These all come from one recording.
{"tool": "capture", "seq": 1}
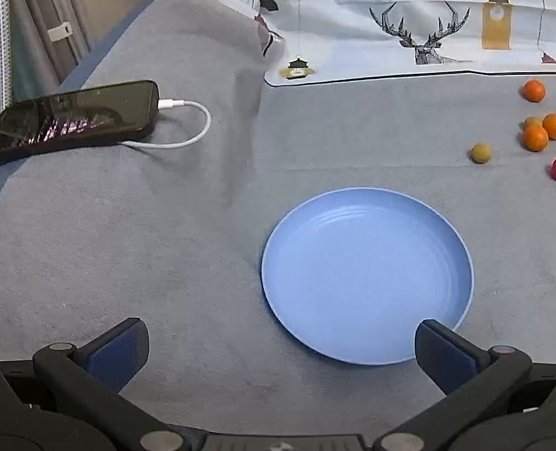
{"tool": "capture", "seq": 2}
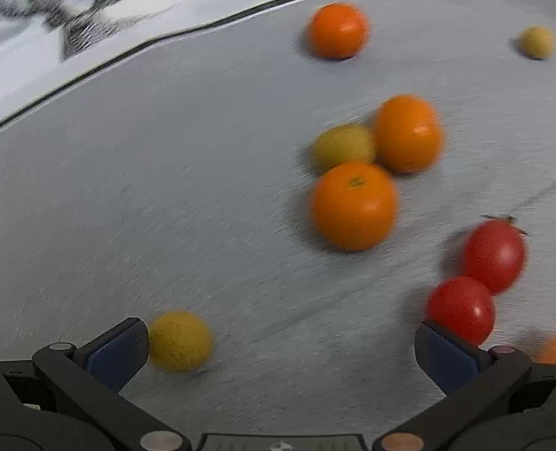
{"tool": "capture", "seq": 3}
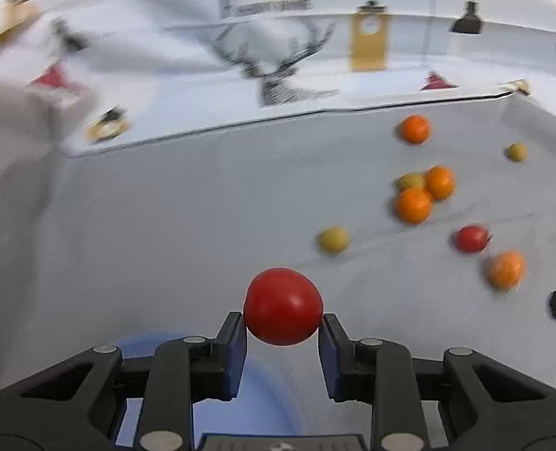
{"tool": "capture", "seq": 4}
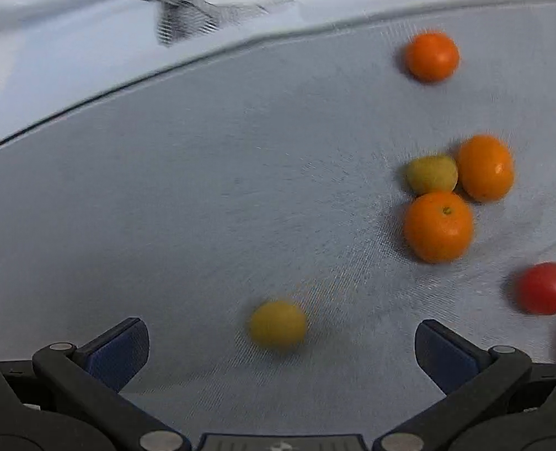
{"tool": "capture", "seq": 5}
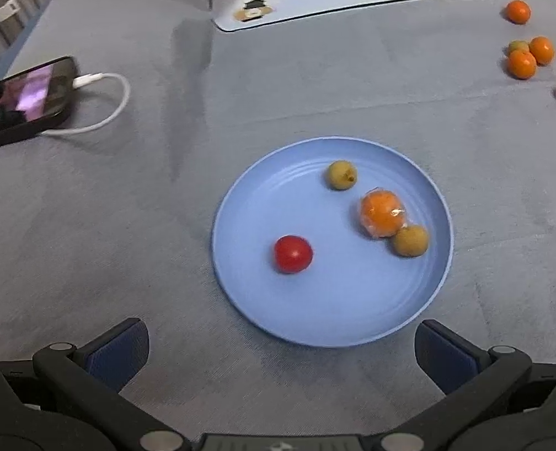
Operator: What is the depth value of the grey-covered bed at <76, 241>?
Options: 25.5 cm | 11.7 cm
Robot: 25.5 cm
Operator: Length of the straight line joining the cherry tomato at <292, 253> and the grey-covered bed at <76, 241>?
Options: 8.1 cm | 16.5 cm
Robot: 16.5 cm
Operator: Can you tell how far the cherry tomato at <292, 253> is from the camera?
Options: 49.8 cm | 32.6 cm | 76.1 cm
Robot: 32.6 cm
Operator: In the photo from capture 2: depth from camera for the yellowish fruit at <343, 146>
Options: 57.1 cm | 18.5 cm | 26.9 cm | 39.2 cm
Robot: 18.5 cm
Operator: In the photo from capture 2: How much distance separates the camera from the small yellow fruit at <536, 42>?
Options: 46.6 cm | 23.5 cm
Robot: 23.5 cm
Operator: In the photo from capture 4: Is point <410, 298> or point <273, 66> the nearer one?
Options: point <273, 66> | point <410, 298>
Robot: point <410, 298>
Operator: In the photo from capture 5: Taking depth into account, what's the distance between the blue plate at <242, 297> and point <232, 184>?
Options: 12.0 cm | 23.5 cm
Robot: 12.0 cm
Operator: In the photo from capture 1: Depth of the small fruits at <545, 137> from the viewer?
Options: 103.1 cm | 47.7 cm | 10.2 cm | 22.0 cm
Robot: 47.7 cm
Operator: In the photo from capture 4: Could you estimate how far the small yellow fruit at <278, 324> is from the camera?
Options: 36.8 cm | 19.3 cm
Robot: 19.3 cm
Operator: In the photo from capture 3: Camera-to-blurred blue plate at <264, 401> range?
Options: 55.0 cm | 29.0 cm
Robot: 29.0 cm
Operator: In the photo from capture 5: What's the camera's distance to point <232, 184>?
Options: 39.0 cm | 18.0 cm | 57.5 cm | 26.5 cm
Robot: 39.0 cm
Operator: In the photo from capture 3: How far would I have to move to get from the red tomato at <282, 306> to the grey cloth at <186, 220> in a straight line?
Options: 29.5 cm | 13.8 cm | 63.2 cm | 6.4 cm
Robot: 29.5 cm
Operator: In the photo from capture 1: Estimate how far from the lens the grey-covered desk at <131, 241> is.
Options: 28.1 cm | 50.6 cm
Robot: 28.1 cm
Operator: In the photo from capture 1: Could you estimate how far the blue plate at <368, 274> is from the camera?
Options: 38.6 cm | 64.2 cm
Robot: 38.6 cm
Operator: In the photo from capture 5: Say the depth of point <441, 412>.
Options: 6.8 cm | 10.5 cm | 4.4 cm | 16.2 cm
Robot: 6.8 cm
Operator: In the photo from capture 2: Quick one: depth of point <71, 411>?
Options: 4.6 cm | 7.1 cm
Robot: 7.1 cm
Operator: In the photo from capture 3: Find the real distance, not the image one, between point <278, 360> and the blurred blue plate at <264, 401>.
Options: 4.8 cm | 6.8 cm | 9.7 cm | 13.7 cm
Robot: 4.8 cm
